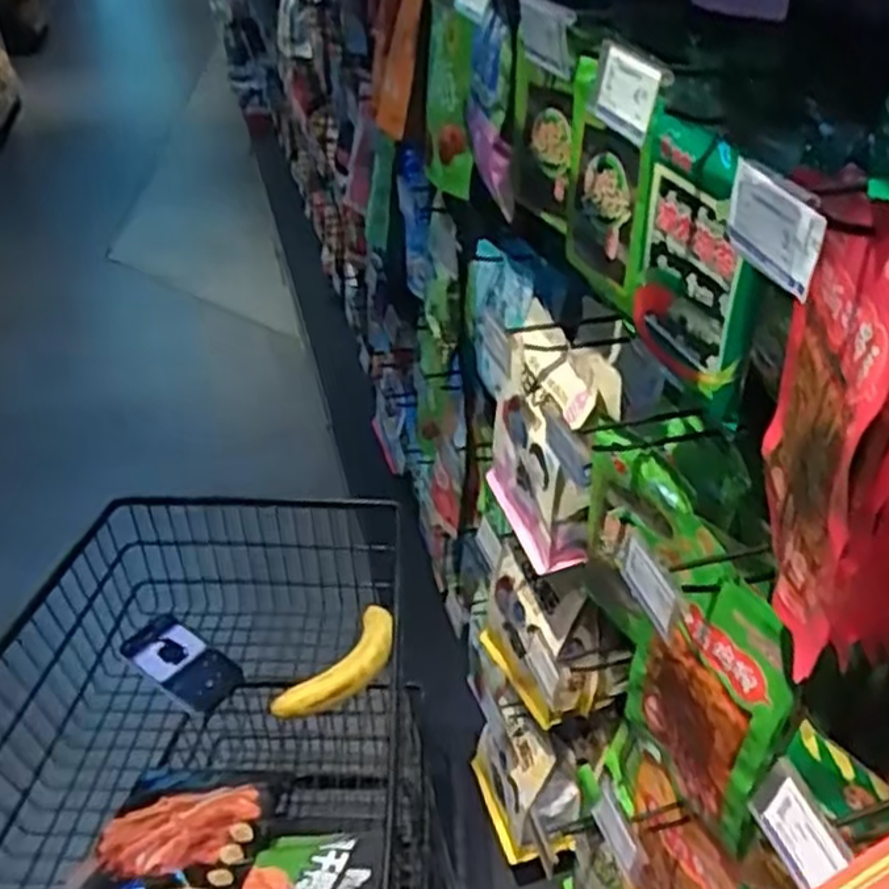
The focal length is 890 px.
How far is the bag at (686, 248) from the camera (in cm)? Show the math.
Edges: (712, 129), (684, 392)
Actual size ≈ 19.0 cm
Size in pixels = √((712 - 684)² + (392 - 129)²) = 264 px
Depth = focal length × actual size / size in pixels = 890 × 19.0 / 264 = 64.1 cm
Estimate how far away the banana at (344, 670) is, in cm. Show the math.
Edges: (279, 718), (389, 610)
Actual size ≈ 18.6 cm
Size in pixels = √((389 - 279)² + (718 - 610)²) = 154 px
Depth = focal length × actual size / size in pixels = 890 × 18.6 / 154 = 107.5 cm
